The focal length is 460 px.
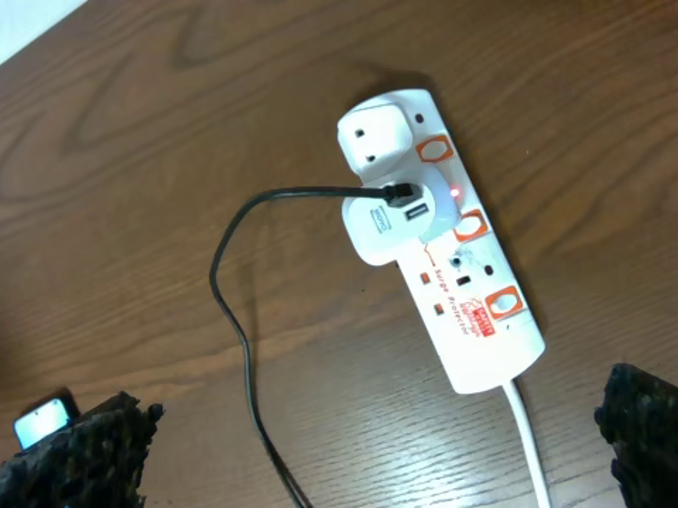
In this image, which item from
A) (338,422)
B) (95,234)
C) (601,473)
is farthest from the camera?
(95,234)

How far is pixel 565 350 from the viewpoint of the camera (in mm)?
301

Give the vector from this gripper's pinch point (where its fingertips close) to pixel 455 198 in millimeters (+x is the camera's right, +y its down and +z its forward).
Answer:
(73, -71, 200)

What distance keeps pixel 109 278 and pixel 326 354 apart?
0.213 m

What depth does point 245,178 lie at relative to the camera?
0.368 metres

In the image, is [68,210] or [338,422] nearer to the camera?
[338,422]

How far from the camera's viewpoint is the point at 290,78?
13.84 inches

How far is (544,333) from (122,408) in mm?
281

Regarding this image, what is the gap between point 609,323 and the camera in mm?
292

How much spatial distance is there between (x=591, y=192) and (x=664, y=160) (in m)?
0.047

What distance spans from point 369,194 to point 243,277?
158mm

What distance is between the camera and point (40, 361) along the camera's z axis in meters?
0.447

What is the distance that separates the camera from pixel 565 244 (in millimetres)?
298

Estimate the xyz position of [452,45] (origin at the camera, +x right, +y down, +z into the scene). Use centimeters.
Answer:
(7.9, -14.5, 31.4)

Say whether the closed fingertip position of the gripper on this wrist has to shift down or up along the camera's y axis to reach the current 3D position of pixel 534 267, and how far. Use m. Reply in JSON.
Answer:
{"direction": "up", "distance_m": 0.025}

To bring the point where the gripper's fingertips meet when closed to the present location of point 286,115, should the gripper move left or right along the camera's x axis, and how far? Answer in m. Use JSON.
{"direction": "left", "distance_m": 0.044}

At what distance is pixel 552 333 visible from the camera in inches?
11.93

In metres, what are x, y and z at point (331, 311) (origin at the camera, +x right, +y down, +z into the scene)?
(-0.006, 0.044, 0.351)

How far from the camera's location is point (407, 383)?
13.19 inches

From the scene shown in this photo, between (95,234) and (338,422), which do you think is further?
(95,234)

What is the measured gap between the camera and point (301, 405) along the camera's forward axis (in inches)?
14.28

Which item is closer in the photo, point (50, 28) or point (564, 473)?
point (564, 473)

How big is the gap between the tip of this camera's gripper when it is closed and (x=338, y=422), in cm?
27.6

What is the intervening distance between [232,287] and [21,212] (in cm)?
23.6

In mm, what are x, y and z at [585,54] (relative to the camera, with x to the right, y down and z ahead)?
(161, -130, 290)

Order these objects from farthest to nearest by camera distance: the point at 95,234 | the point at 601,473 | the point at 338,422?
the point at 95,234 > the point at 338,422 > the point at 601,473

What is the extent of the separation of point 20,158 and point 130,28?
0.167 m
